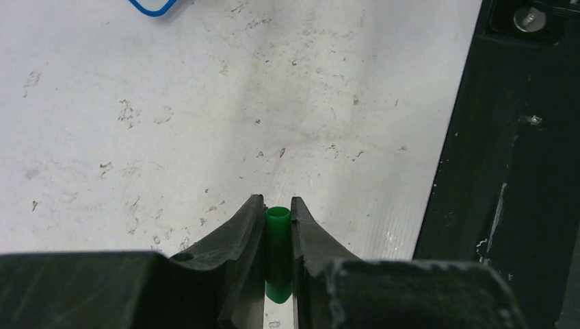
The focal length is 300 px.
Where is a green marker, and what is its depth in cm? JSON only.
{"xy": [278, 240], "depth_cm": 11.9}
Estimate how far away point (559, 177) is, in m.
0.283
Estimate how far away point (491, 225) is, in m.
0.284
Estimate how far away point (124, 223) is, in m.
0.328
